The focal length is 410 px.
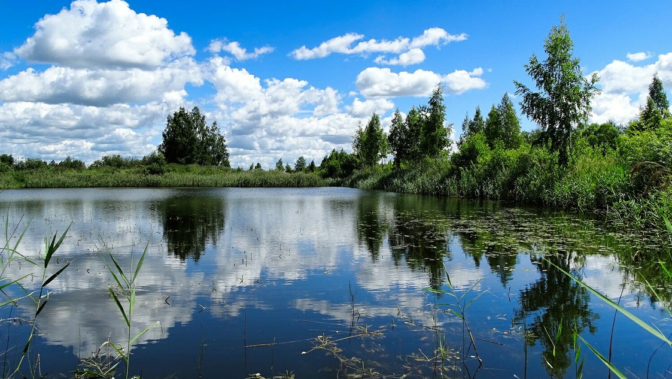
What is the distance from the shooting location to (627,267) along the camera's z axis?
7.77 meters

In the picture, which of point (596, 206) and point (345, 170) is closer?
point (596, 206)

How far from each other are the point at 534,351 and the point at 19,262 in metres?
9.13

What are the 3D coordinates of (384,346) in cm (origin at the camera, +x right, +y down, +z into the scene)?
(52, 168, 439)

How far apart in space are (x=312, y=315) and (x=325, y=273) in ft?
7.09

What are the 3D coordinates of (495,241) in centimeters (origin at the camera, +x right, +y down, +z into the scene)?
(413, 135, 1062)

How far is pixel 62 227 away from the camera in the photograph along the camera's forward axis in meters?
12.8

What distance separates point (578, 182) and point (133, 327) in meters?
18.0

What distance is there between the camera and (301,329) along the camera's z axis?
4.87 metres

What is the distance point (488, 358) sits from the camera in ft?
13.6

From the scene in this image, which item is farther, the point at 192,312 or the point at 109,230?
the point at 109,230

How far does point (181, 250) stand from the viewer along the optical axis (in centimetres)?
961

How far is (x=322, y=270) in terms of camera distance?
775cm

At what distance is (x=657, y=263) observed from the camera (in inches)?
314

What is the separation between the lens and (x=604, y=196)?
15198 mm

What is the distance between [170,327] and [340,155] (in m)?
66.2

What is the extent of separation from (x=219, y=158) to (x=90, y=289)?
7499cm

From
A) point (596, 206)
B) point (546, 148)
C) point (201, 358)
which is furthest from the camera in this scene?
point (546, 148)

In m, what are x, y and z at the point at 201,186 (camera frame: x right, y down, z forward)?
(-16.07, -0.36, 48.60)

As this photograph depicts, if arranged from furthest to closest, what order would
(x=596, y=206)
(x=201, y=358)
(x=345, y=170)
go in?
(x=345, y=170)
(x=596, y=206)
(x=201, y=358)

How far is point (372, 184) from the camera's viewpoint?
149ft

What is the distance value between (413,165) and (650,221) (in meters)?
32.7
